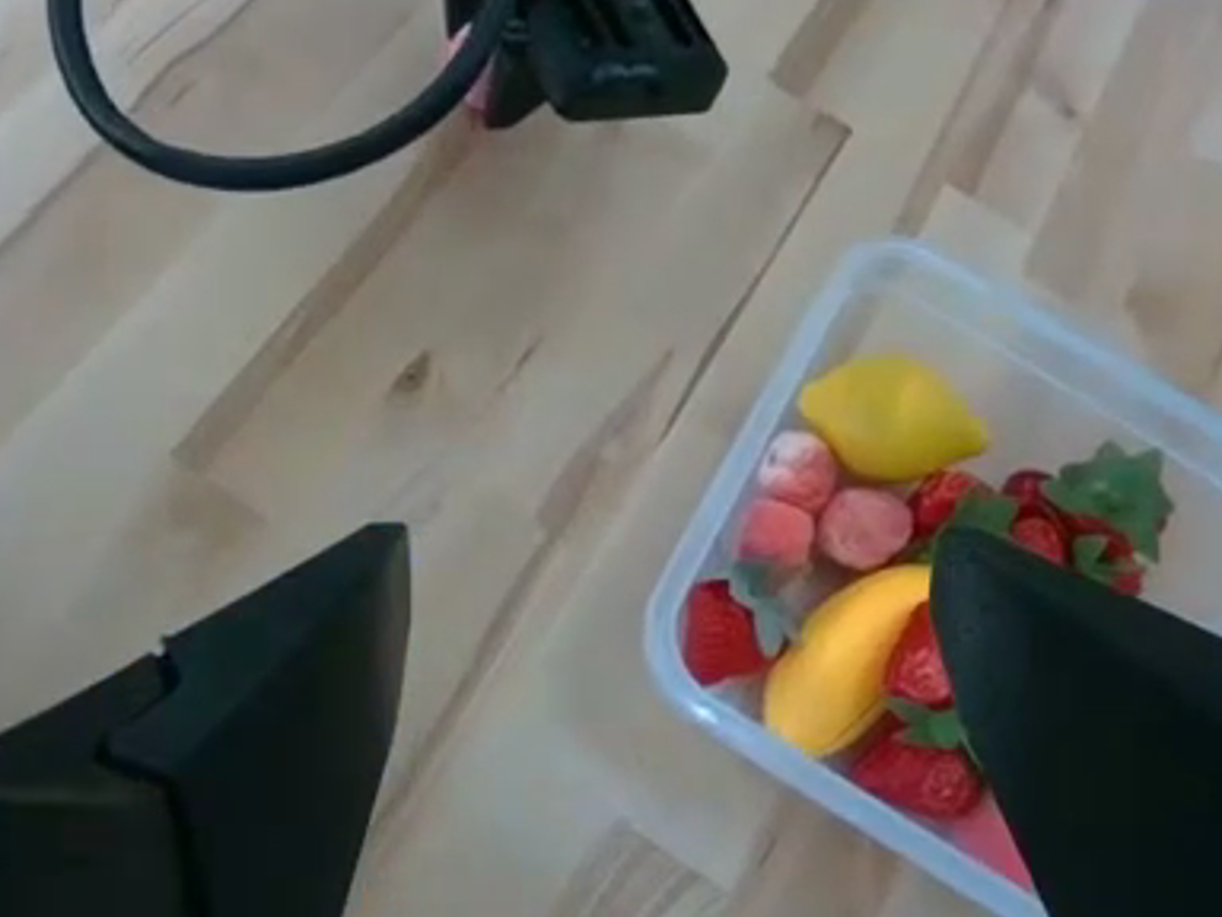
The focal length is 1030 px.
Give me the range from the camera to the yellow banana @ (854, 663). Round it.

Around 30 cm.

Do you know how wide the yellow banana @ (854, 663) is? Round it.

Around 3 cm.

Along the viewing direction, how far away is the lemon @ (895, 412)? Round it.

Around 34 cm.

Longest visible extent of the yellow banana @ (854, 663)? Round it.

Around 7 cm.

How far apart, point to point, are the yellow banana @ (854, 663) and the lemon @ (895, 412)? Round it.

Around 9 cm.

